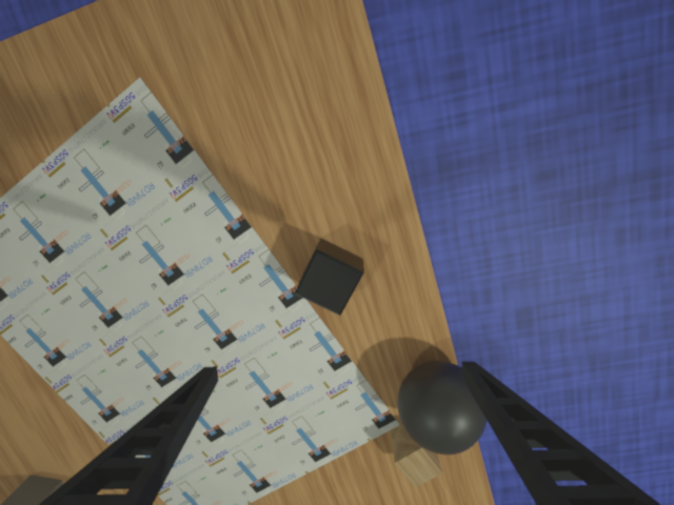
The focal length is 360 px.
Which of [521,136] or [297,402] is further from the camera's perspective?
[297,402]

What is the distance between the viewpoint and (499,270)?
0.24m

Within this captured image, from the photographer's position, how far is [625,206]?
0.23 meters

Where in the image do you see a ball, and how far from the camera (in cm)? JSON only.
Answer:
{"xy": [439, 408], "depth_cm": 21.2}

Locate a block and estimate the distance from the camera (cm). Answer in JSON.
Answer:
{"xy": [331, 277], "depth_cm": 21.5}

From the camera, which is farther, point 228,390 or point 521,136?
point 228,390

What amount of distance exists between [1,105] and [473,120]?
0.29m

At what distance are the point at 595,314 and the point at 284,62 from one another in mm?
262

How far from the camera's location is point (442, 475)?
0.29 metres

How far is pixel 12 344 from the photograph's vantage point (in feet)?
0.90

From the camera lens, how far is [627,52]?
20.7 centimetres

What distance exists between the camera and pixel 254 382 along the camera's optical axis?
0.896 feet

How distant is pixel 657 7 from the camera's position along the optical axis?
0.20 metres

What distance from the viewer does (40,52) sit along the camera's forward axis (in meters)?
0.22

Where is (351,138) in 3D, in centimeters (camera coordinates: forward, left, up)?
(22.4, -0.9, 7.1)

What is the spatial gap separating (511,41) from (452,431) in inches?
8.97

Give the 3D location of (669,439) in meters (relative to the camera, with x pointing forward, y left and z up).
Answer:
(0.272, -0.249, -0.140)

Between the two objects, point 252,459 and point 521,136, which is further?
point 252,459

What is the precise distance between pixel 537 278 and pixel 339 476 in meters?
0.22
